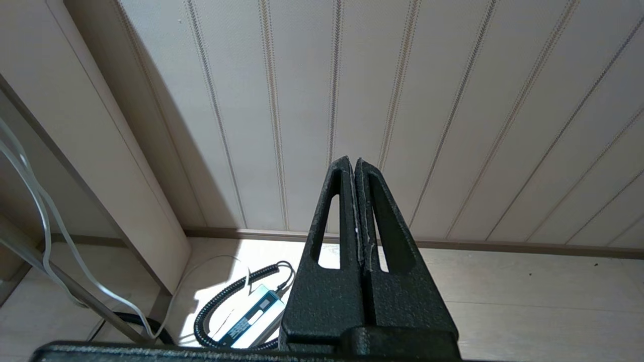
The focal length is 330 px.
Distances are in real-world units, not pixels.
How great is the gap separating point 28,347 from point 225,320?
394mm

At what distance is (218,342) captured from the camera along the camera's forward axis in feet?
1.938

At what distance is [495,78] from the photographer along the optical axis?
17.44 inches

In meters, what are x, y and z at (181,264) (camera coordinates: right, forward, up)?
(-0.327, 0.741, -0.189)

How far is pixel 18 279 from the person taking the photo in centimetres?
75.3

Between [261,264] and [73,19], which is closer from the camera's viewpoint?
[73,19]

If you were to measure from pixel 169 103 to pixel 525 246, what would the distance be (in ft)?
2.593

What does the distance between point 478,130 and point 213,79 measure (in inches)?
16.38

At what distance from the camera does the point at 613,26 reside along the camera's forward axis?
0.387m

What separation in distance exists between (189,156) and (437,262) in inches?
22.63

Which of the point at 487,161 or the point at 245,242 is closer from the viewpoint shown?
the point at 487,161

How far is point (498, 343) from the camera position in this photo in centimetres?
60.7

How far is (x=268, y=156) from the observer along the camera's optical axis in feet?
1.959

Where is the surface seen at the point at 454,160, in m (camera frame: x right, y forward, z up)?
(0.221, 0.558, 0.037)

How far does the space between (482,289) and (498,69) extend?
0.464m

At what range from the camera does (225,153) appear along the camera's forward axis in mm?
604

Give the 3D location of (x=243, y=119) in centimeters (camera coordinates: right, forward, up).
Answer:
(-13.6, 54.2, 10.3)

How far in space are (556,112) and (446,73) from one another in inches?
7.21

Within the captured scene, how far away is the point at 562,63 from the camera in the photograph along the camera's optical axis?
0.423 m

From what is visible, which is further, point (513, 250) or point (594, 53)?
point (513, 250)

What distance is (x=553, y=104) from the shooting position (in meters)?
0.465
